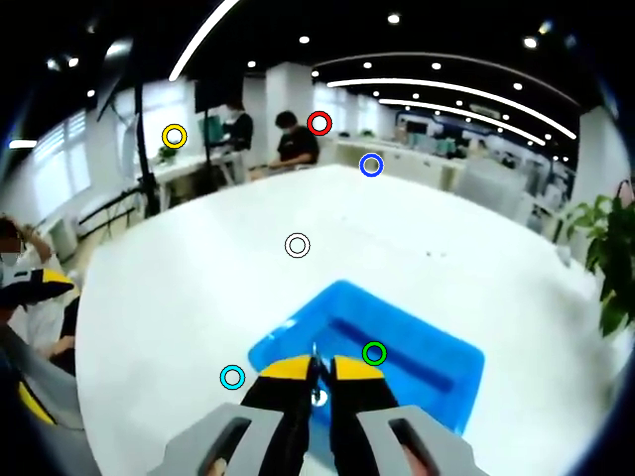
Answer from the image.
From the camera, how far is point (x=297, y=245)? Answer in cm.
37.6 cm.

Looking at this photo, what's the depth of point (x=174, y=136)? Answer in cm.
270.4 cm.

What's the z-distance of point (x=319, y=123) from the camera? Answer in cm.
441.9 cm.

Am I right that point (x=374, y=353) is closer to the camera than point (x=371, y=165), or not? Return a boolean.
True

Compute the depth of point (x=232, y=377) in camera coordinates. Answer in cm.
16.9 cm.

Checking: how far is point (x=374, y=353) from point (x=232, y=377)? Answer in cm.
14.7 cm.

